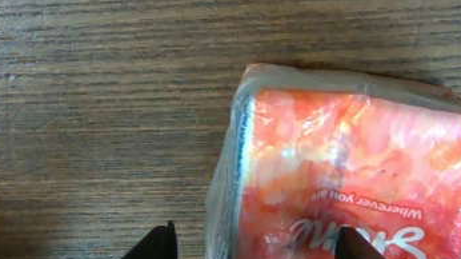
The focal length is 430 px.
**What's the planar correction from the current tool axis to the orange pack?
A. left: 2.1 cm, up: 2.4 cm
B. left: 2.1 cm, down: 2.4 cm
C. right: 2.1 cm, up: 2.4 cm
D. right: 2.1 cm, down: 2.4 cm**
C

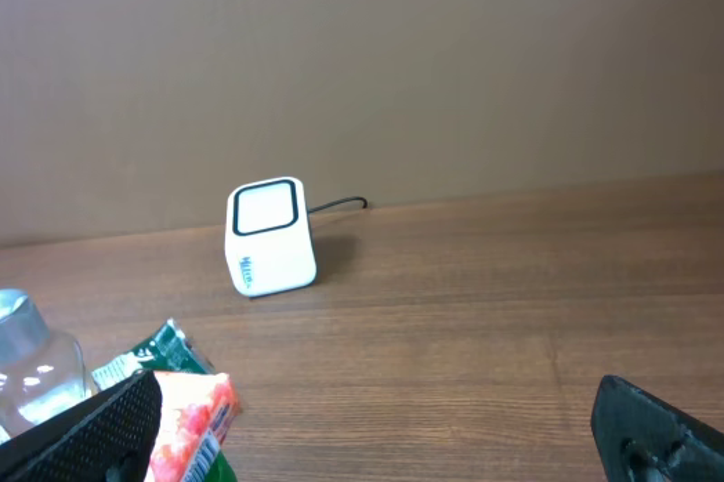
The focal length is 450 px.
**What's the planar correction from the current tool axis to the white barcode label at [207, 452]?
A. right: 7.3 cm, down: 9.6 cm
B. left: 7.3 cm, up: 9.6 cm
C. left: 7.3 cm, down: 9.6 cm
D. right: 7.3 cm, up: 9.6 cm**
C

